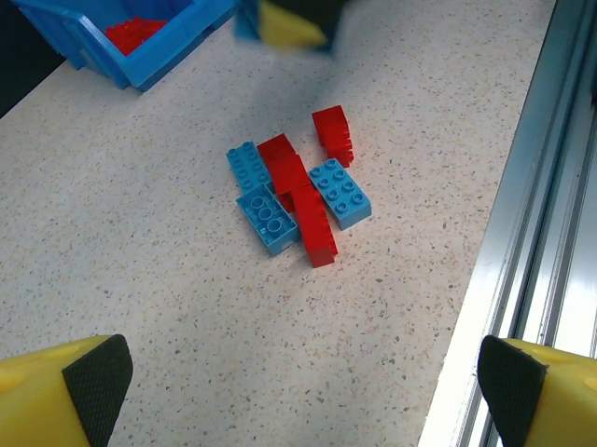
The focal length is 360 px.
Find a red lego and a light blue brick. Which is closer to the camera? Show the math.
Red lego: at (312, 218), depth ≈ 30.1 cm
Light blue brick: at (247, 165), depth ≈ 36.5 cm
Comparison: 30.1 < 36.5
Answer: red lego
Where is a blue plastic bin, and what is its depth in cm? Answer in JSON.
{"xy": [73, 25], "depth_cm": 44.4}
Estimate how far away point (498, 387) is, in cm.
8.4
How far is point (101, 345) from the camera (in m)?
0.08
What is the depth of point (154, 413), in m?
0.28
